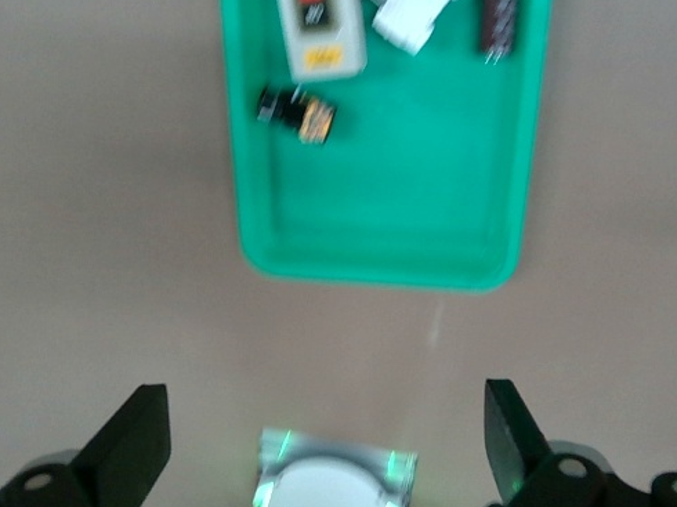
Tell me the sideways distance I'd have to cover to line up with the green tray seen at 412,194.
Right: 2.2 inches.

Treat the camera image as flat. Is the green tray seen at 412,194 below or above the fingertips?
Above.

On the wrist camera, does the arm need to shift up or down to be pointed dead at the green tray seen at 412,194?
Up.

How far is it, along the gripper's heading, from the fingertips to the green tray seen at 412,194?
About 13.7 inches.

